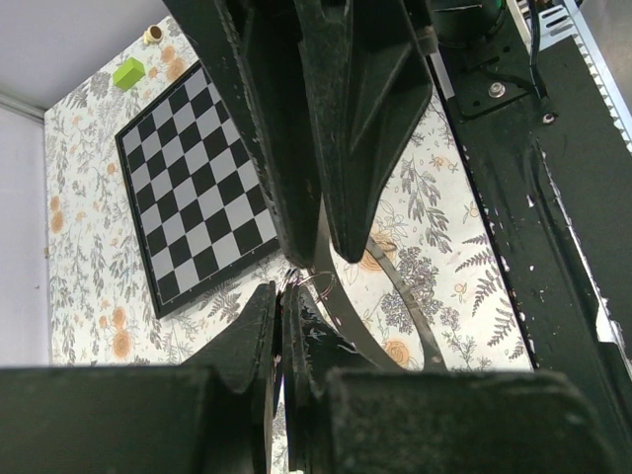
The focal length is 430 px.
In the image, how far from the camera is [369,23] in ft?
0.461

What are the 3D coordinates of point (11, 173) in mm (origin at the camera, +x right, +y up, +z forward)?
(-576, 120, 765)

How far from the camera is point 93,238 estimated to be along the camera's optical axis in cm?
68.8

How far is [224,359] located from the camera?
0.079 meters

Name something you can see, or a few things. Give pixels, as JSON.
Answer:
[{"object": "keyring", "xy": [400, 296]}]

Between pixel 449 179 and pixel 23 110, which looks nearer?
pixel 449 179

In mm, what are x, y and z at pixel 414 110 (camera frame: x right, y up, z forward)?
(37, 48, 162)

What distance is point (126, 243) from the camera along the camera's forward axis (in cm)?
64.5

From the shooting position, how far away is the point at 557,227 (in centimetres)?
37.8

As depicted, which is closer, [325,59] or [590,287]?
[325,59]

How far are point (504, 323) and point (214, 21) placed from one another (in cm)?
35.3

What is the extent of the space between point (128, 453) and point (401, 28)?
148mm

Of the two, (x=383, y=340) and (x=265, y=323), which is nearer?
(x=265, y=323)

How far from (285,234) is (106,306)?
1.974 ft

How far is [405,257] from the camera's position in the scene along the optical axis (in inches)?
17.19

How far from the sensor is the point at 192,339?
1.809 feet

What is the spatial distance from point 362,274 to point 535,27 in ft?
0.939

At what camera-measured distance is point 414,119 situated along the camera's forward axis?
0.530 ft
